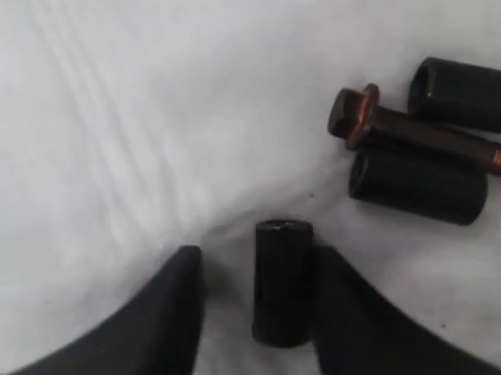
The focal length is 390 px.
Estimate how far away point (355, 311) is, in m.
0.080
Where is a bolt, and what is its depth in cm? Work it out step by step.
Pixel: (357, 120)
Endpoints: (332, 111), (482, 137)
Apparent span = sqrt((482 - 332)**2 + (137 - 111)**2) = 152 px
Physical span ~ 4.3 cm
Depth = focal length * physical span / apparent span = 390 * 4.3 / 152 = 11.0 cm
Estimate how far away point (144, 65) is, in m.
0.132
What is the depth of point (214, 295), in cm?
12.8
